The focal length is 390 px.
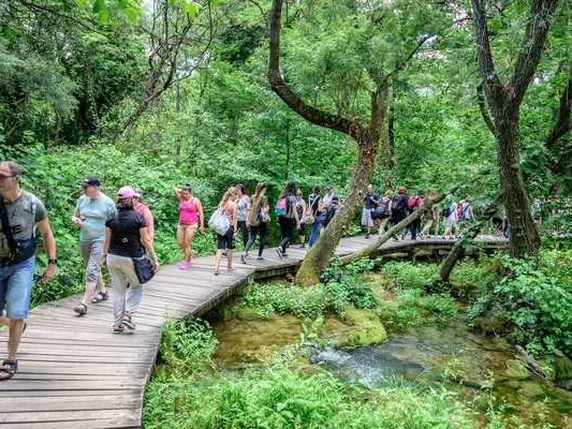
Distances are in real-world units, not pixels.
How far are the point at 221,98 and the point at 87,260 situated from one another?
496 inches

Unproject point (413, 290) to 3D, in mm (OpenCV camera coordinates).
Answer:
(3473, 2057, 10651)

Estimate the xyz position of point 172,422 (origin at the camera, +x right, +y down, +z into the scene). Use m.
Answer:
(-1.08, 1.96, 3.68)

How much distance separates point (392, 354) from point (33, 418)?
18.8 feet

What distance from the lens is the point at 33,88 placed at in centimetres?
975

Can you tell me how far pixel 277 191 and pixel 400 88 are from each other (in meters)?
6.66

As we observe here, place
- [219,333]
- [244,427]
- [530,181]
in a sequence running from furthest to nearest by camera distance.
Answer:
[530,181]
[219,333]
[244,427]

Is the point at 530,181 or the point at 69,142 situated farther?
the point at 69,142

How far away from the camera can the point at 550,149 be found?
835 centimetres

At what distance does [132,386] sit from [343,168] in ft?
48.3

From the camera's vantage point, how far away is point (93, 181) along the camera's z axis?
5.46 metres

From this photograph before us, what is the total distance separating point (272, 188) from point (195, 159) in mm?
3049

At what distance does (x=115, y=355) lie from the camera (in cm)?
463

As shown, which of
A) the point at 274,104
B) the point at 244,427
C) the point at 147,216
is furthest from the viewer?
the point at 274,104

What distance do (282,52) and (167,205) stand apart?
6.84m

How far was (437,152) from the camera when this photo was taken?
63.6 ft

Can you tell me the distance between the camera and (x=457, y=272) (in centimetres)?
1281

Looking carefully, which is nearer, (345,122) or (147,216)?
(147,216)

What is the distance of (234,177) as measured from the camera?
45.1 feet

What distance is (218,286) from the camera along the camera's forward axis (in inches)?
312

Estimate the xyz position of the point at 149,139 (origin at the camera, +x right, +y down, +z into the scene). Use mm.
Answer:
(-5263, -2882, 15020)

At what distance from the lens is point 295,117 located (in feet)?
46.4

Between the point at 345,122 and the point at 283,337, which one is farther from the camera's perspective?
the point at 345,122
